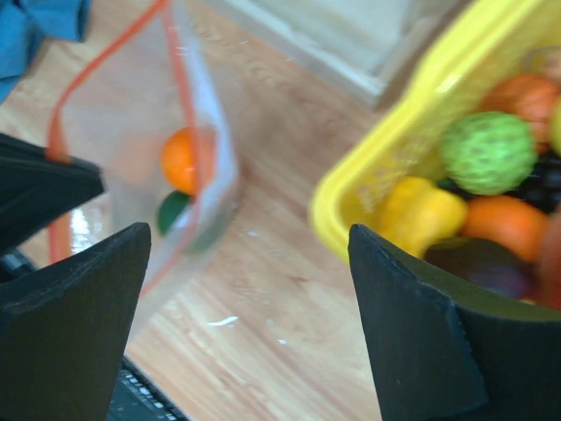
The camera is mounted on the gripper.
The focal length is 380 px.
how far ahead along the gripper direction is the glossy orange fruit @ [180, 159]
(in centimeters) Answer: Roughly 19.2 centimeters ahead of the tips.
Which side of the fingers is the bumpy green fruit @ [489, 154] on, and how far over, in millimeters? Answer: For the bumpy green fruit @ [489, 154]: 196 millimeters to the right.
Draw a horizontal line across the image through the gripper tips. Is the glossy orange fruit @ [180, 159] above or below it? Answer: In the image, the glossy orange fruit @ [180, 159] is above the gripper tips.
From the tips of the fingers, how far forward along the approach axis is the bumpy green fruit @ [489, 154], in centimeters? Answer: Close to 14.3 centimeters.
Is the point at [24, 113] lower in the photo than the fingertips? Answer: No.
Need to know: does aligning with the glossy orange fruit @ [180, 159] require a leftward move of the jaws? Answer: yes
